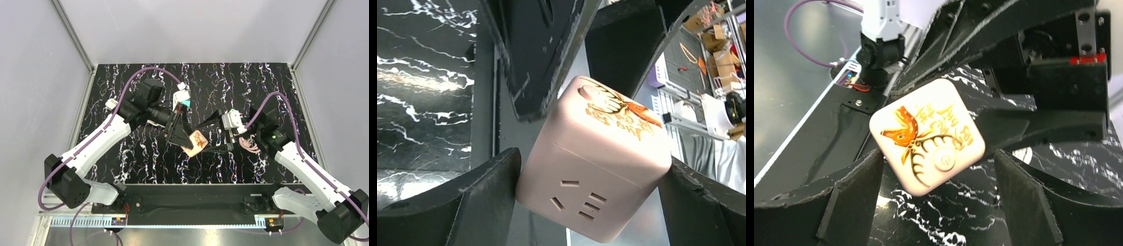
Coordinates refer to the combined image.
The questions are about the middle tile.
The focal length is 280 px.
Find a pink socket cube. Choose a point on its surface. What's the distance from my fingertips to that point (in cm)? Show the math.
Where the fingertips would meet: at (589, 157), depth: about 14.9 cm
Pink socket cube: at (598, 161), depth: about 11.5 cm
Ahead = object depth - fingertip depth = 11.5 - 14.9 = -3.4 cm
Right of the fingertips: about 0.4 cm
Down from the fingertips: about -0.3 cm
Total distance = sqrt(ahead^2 + right^2 + down^2) = sqrt((-3.4)^2 + 0.4^2 + (-0.3)^2) = 3.4 cm
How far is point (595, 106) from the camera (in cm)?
12.2
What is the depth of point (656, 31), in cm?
16.4
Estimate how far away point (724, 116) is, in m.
0.965
